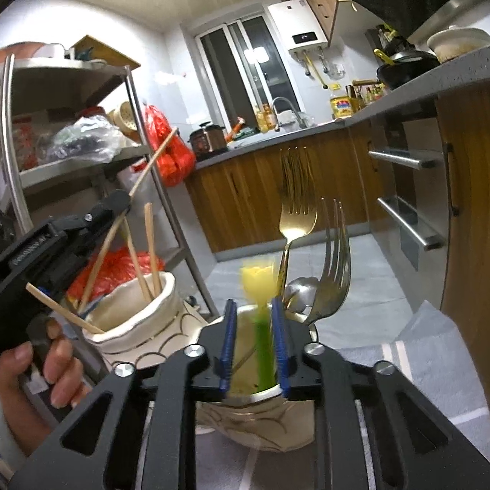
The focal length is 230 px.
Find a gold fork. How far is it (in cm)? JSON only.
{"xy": [300, 206], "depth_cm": 14.7}
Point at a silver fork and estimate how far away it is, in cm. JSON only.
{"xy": [333, 288], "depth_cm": 11.6}
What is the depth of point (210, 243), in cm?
178.1
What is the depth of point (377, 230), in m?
1.256
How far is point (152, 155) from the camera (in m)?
0.765
